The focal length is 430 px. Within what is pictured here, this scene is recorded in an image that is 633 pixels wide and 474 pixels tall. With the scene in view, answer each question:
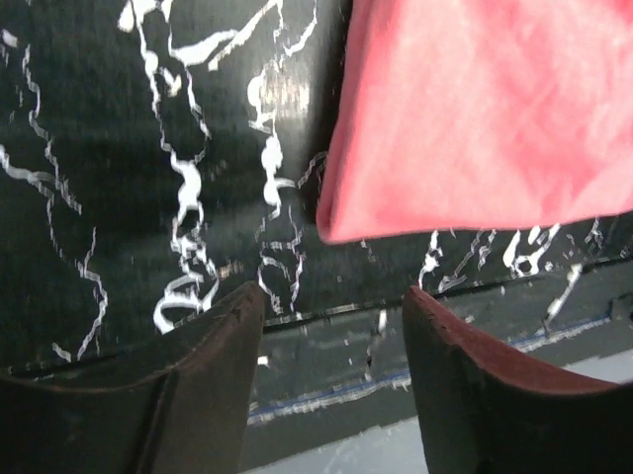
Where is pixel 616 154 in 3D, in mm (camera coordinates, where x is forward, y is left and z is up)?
(207, -152, 42)

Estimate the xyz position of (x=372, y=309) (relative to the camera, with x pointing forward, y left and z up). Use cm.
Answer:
(24.7, -3.3, -4.2)

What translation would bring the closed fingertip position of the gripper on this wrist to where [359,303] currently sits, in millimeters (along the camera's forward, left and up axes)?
(90, -19, -18)

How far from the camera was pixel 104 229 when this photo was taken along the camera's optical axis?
0.537ft

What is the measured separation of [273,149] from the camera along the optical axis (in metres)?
0.171

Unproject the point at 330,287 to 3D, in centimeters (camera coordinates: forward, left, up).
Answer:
(22.4, -0.8, -2.7)

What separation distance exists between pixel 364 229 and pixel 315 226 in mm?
25

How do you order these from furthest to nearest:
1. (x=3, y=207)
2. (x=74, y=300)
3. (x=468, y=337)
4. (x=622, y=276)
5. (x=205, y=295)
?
1. (x=622, y=276)
2. (x=205, y=295)
3. (x=74, y=300)
4. (x=3, y=207)
5. (x=468, y=337)

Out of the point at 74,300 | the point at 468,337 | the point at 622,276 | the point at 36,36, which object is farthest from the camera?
the point at 622,276

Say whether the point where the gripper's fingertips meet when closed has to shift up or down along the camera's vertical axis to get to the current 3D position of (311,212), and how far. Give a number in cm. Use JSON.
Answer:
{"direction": "up", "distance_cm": 3.0}

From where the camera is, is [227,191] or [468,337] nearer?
[468,337]

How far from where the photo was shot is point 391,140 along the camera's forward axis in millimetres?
167

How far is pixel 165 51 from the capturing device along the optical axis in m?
0.140

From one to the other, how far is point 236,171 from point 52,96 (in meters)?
0.064

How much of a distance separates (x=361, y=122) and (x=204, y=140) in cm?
5.8

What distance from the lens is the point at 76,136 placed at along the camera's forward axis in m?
0.144

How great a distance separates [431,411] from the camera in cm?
10.6

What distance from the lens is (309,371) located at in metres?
0.256

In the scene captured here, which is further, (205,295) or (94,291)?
(205,295)

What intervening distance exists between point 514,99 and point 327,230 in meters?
0.101

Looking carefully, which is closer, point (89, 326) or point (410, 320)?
point (410, 320)

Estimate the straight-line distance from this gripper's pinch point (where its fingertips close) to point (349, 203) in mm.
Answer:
40

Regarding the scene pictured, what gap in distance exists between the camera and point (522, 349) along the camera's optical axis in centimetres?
33.8

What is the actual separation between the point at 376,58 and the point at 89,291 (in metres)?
0.142

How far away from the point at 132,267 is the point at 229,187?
5.1cm

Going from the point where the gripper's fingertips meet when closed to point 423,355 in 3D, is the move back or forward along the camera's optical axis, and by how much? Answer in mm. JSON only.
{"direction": "back", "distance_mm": 35}

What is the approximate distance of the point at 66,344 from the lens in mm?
184
